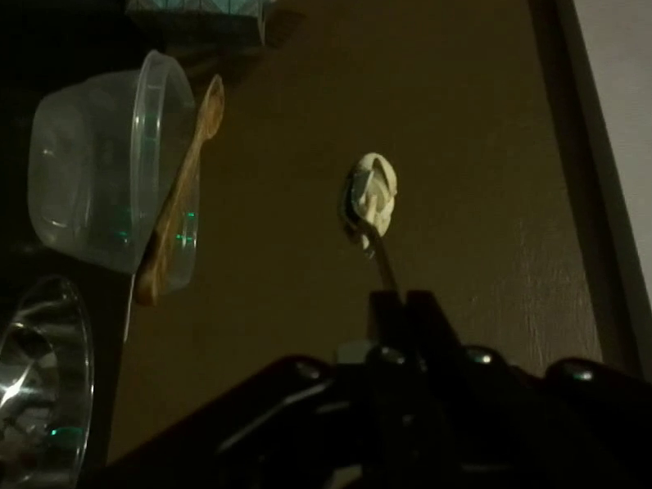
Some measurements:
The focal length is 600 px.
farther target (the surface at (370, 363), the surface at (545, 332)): the surface at (545, 332)
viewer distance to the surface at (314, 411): 0.113 meters
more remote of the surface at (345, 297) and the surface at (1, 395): the surface at (345, 297)
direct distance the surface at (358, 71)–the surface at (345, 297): 0.305 meters
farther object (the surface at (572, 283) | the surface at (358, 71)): the surface at (358, 71)
